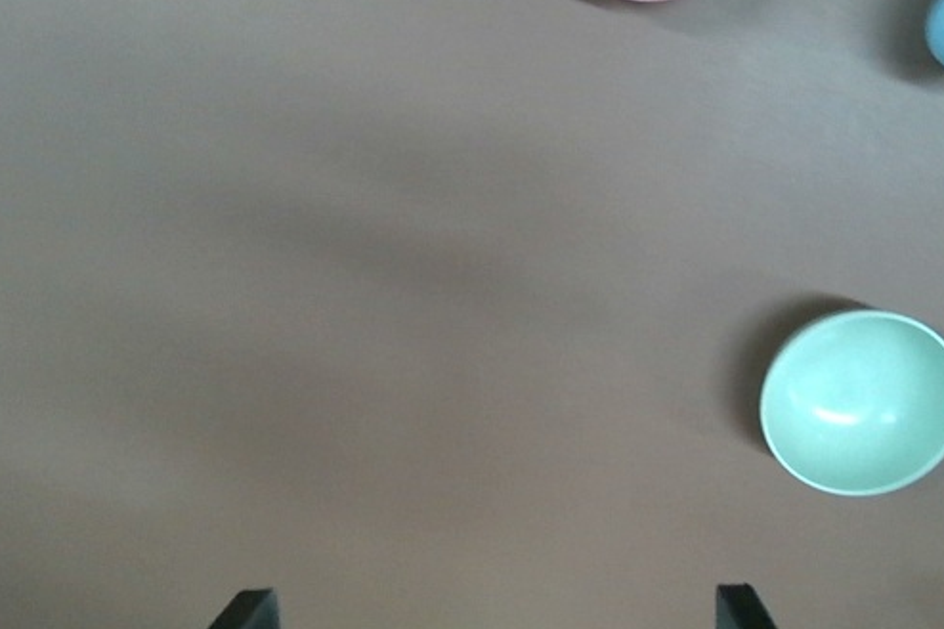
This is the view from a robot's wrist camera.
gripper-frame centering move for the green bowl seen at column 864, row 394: 244 millimeters right, 34 millimeters down
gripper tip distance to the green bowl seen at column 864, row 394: 445 millimeters
